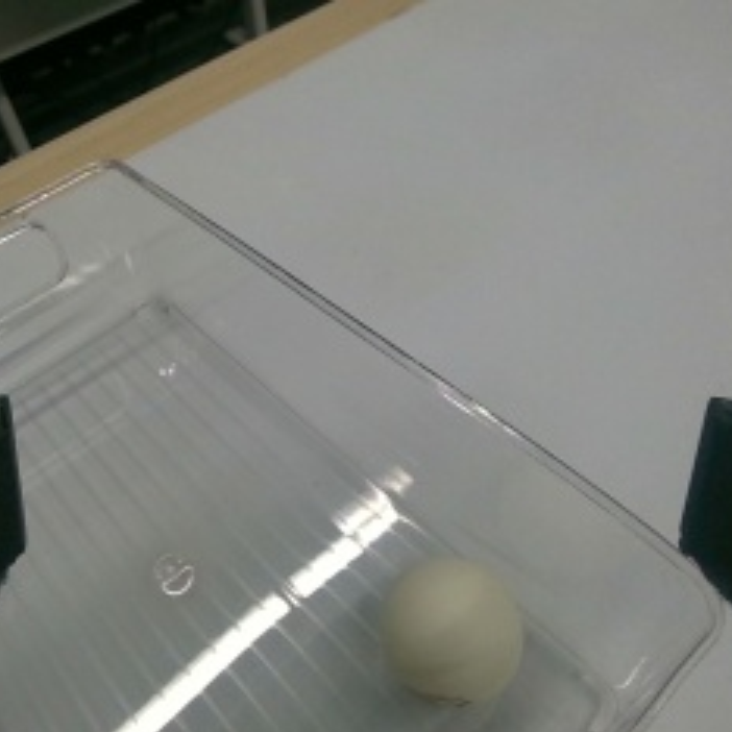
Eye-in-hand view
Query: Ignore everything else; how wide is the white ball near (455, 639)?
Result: 3.6 cm
